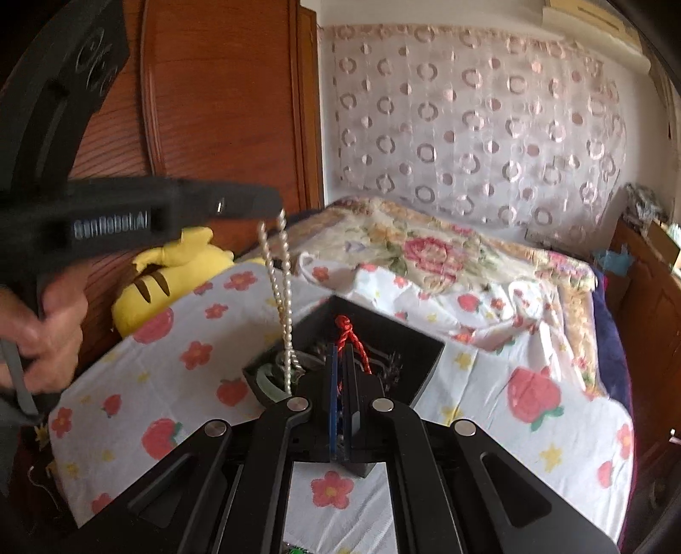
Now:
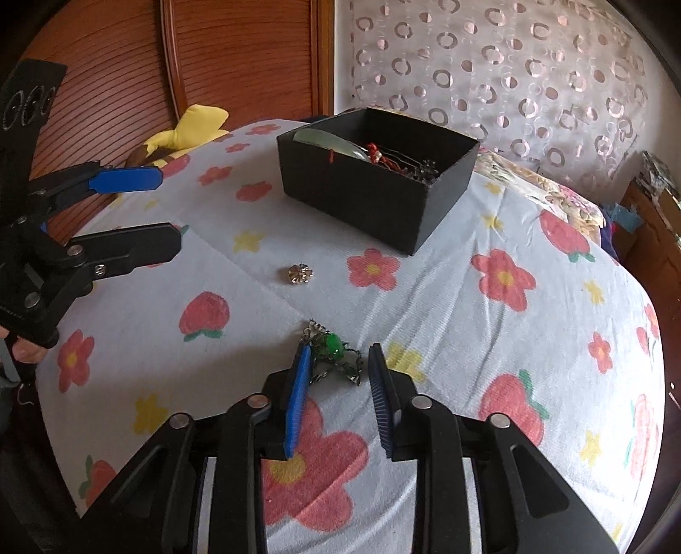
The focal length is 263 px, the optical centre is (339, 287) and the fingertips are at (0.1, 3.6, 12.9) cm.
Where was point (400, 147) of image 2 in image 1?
[369, 340]
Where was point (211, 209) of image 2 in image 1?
[198, 406]
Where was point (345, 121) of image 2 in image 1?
[313, 320]
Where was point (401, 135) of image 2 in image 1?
[367, 331]
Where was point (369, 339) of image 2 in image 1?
[325, 546]
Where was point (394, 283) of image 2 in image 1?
[347, 502]
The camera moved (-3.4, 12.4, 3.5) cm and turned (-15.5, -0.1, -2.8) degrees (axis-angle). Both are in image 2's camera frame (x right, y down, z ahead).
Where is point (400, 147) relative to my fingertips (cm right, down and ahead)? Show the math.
Same point in image 1: (369, 340)
Lens distortion: too large to triangulate
Depth by eye ≈ 23.6 cm
Right of the camera ≈ 6.3 cm
Down from the camera ≈ -14.4 cm
From the fingertips = (right, down, depth) - fingertips = (6.3, -14.4, 23.6) - (0.1, 3.6, 12.9) = (6.2, -18.0, 10.7) cm
Is that point where the fingertips would close? no
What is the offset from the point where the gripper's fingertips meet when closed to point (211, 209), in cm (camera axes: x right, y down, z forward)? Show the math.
Same point in image 1: (198, 406)
Lens distortion: too large to triangulate
Depth by eye ≈ 21.1 cm
Right of the camera ≈ -11.6 cm
Down from the camera ≈ -7.1 cm
From the fingertips = (right, down, depth) - fingertips = (-11.6, -7.1, 21.1) - (0.1, 3.6, 12.9) = (-11.7, -10.7, 8.2) cm
Is that point where the fingertips would close? no
